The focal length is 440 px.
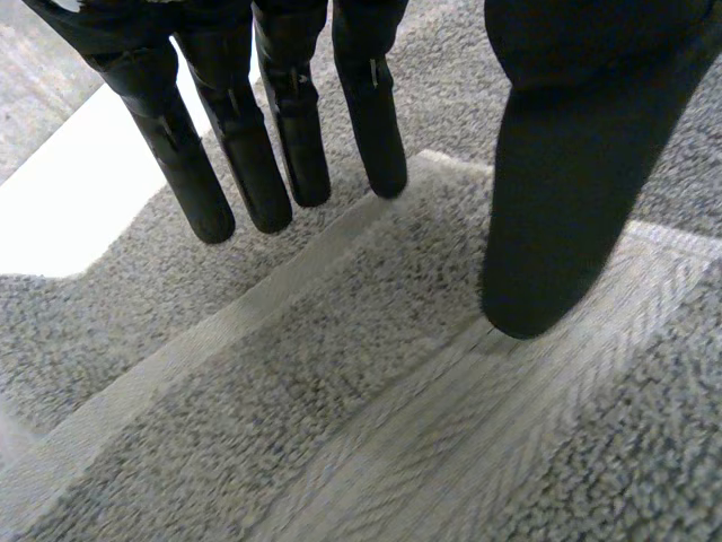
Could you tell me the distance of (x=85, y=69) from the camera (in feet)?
1.618

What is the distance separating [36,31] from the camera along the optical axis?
1.490 ft

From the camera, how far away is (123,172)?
352mm

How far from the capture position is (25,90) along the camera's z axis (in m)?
0.458

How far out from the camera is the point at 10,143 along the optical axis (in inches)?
18.01
